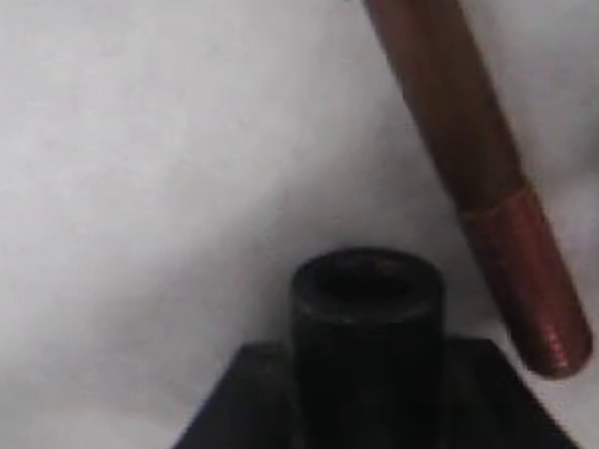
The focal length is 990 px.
Operator: depth from camera for pixel x=401, y=389
Robot: 10.6 cm.
Operator: Please give distance of pixel x=185, y=387 from pixel x=413, y=127.
Robot: 4.2 cm.
Operator: Pixel x=393, y=289 to pixel x=145, y=21, how far?
Robot: 4.1 cm.
Operator: what is distance of pixel x=145, y=21 to the camera
Robot: 10.5 cm.
Operator: From the camera, how far is pixel x=181, y=401?
Robot: 12.5 cm.
Operator: how far away is pixel x=359, y=325 from the camera in this shot
Robot: 10.3 cm.
